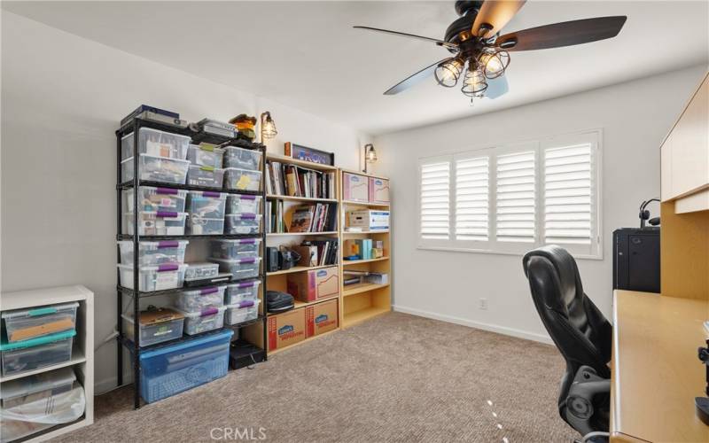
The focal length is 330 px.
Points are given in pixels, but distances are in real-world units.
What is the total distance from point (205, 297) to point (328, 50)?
1961 millimetres

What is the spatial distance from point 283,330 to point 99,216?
5.49ft

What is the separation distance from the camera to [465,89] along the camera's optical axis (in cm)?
189

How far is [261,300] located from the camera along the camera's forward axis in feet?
8.86

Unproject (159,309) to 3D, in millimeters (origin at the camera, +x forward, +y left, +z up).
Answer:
(2430, 1447, -656)

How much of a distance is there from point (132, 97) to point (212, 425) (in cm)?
230

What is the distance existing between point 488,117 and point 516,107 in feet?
0.92

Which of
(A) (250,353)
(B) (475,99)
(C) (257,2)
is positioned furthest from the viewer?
(B) (475,99)

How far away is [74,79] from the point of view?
215 centimetres

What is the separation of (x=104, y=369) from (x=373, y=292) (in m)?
2.91

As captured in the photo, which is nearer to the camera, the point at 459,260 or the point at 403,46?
the point at 403,46

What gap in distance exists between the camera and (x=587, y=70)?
2570mm

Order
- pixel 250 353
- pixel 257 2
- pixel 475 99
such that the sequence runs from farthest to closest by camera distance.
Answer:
pixel 475 99, pixel 250 353, pixel 257 2

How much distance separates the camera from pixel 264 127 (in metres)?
3.04

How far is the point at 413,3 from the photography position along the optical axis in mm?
1810

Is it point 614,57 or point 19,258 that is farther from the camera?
point 614,57

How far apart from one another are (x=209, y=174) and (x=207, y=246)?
0.70 meters

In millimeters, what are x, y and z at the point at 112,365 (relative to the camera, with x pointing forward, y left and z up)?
(2283, 1694, -1007)

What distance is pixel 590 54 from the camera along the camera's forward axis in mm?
2328

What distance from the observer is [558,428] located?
1820 mm

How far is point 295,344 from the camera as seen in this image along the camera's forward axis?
120 inches

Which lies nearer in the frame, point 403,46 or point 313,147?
point 403,46

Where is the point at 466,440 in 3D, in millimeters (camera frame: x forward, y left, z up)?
(1740, -597, -1169)
